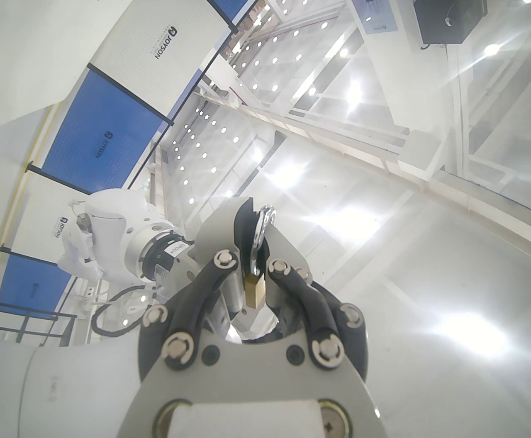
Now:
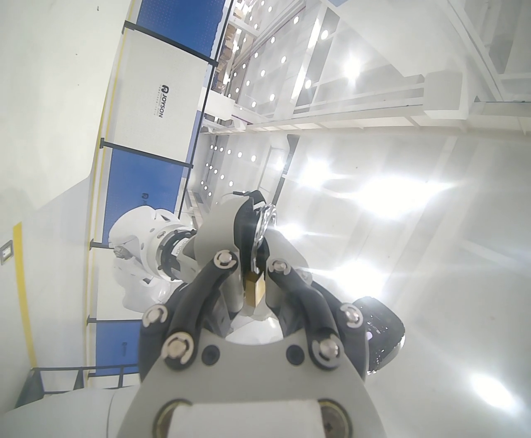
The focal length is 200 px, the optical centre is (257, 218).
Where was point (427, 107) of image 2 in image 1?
[401, 158]
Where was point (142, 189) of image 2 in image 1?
[108, 127]
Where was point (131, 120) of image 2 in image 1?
[122, 48]
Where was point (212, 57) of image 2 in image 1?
[234, 22]
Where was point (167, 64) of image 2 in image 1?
[184, 7]
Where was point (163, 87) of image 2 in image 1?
[171, 28]
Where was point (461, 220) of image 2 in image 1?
[390, 261]
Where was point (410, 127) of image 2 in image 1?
[380, 169]
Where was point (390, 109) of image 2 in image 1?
[372, 147]
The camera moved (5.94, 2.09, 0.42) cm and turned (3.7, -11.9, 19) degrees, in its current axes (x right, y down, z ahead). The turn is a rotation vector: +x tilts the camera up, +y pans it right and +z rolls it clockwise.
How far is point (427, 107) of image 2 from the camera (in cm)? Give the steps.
Same point in image 1: (401, 158)
Lens distortion: too large to triangulate
Depth by eye ~ 396.4 cm
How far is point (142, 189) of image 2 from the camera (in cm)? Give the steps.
Same point in image 1: (108, 127)
Lens distortion: too large to triangulate
Depth by eye ~ 288.8 cm
